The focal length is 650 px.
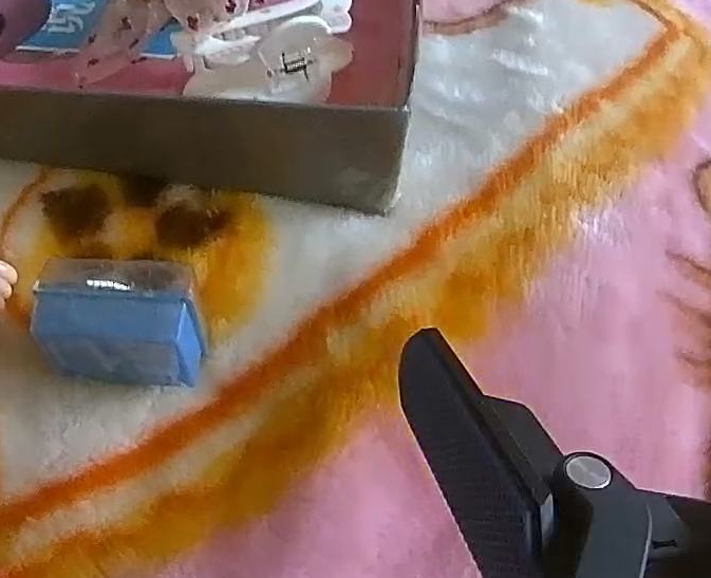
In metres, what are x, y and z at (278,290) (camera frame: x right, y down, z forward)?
(-0.023, 0.000, 0.197)

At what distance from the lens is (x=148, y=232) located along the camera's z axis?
0.668 ft

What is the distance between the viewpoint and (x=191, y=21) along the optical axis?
8.47 inches

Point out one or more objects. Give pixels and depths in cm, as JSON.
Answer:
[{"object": "box", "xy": [82, 135], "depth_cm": 20.0}]

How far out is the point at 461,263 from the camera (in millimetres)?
204

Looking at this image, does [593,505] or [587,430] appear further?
[587,430]

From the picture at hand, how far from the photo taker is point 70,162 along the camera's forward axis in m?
0.212

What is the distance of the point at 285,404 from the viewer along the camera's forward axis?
0.583ft

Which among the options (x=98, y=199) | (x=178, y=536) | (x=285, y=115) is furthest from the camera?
(x=98, y=199)

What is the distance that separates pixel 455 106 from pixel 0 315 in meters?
0.187

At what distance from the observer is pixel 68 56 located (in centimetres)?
25.7

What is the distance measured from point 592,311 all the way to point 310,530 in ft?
0.340

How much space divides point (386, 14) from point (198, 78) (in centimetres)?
11.0

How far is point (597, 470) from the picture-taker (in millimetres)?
84

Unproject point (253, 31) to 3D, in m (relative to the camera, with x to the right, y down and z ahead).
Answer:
(-0.037, -0.097, 0.230)

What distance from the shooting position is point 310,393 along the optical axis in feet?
0.587

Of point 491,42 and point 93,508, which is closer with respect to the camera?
point 93,508

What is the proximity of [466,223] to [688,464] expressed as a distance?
4.23 inches
